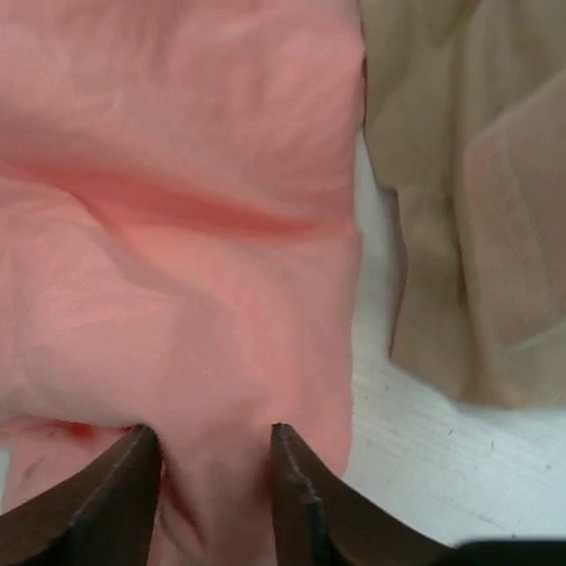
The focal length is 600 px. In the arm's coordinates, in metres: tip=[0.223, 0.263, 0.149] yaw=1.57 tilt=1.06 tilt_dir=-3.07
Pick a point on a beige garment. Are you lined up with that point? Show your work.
Beige garment: at (547, 132)
Where the gripper would land if lowered straight down: (218, 439)
Offset right in the picture ~ 0.078 m
Offset up in the picture ~ 0.067 m
Picture right, in the arm's axes = (cos(yaw), sin(yaw)) = (cos(1.57), sin(1.57)) = (0.001, 1.000)
Picture up, in the arm's axes = (-sin(yaw), cos(yaw)) = (-1.000, 0.001)
Move = offset right * picture right + offset up * picture up = 0.078 * (0.001, 1.000) + 0.067 * (-1.000, 0.001) = (-0.067, 0.078) m
New position = tip + move = (0.223, 0.263) + (-0.067, 0.078) = (0.156, 0.341) m
Distance to move = sqrt((-0.067)**2 + 0.078**2) = 0.103 m
Lined up (within 0.02 m)? 0.103 >= 0.02, so no
